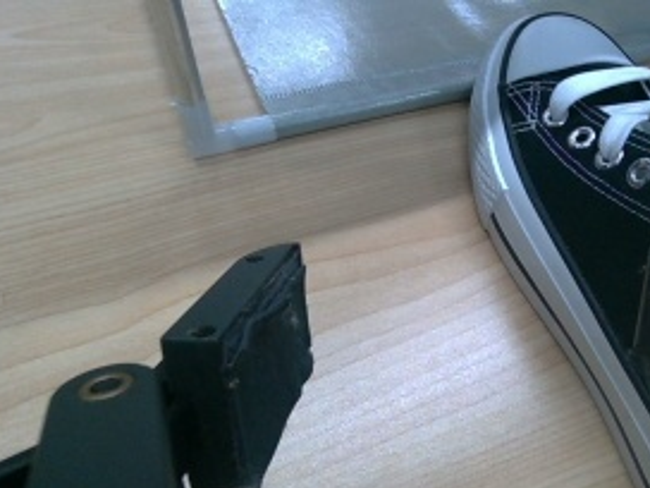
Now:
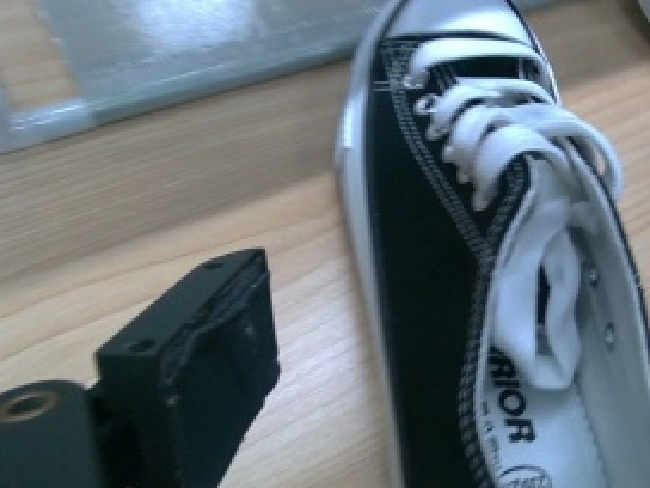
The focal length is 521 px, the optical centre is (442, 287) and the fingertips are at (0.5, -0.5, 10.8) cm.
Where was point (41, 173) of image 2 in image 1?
[230, 176]
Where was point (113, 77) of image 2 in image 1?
[292, 100]
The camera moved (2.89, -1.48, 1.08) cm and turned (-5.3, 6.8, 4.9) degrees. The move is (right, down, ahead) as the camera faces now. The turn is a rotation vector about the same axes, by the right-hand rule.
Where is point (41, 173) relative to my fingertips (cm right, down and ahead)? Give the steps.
In image 1: (230, 176)
Lens distortion: small
With the camera's turn undone = (230, 176) rotated by (5.3, -6.8, -4.9) degrees = (136, 139)
Disparity in x = 136 - 41 = 95 px
Pixels from centre = 136 - 442 = -306 px
Depth = (focal length · move right - pixels from centre · move ahead) / disparity = (521 · 2.89 - (-306) · 1.08) / 95 = (1505.69 - (-330.48)) / 95 = 1836.17 / 95 = 19.3 cm
Right of the camera ≈ -15.0 cm
Down from the camera ≈ -4.3 cm
Offset = (right, down, depth) - fingertips = (-15.0, -4.3, 19.3) - (0.5, -0.5, 10.8) = (-15.5, -3.8, 8.5) cm
Would the fingertips close on that exact spot? no
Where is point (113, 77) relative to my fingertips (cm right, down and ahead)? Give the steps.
In image 1: (292, 100)
Lens distortion: small
With the camera's turn undone = (292, 100) rotated by (5.3, -6.8, -4.9) degrees = (196, 51)
Disparity in x = 196 - 113 = 83 px
Pixels from centre = 196 - 442 = -246 px
Depth = (focal length · move right - pixels from centre · move ahead) / disparity = (521 · 2.89 - (-246) · 1.08) / 83 = (1505.69 - (-265.68)) / 83 = 1771.37 / 83 = 21.3 cm
Right of the camera ≈ -13.6 cm
Down from the camera ≈ -8.7 cm
Offset = (right, down, depth) - fingertips = (-13.6, -8.7, 21.3) - (0.5, -0.5, 10.8) = (-14.1, -8.2, 10.5) cm
Would the fingertips close on that exact spot? no
